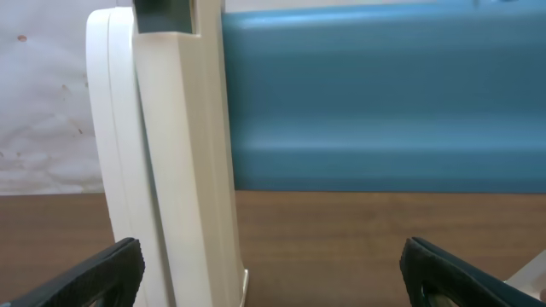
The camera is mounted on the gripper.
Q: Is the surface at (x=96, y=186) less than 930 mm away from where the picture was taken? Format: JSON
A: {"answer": true}
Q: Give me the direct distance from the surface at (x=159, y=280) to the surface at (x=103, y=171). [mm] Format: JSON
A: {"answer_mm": 61}
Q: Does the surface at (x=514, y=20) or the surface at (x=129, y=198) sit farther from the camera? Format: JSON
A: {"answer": "surface at (x=129, y=198)"}
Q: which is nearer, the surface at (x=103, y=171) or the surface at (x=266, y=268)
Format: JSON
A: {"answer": "surface at (x=103, y=171)"}
